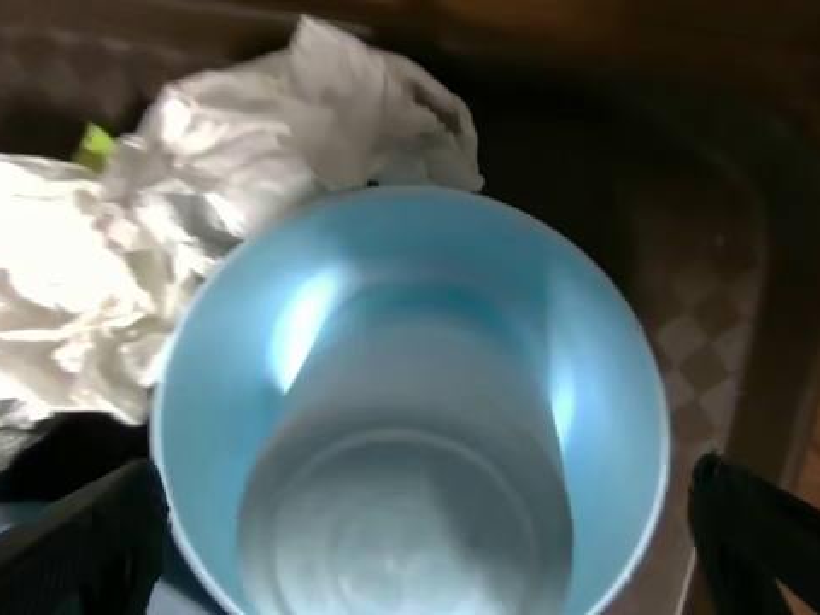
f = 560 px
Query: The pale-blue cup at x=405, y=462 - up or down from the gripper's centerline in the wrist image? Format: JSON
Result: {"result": "up"}
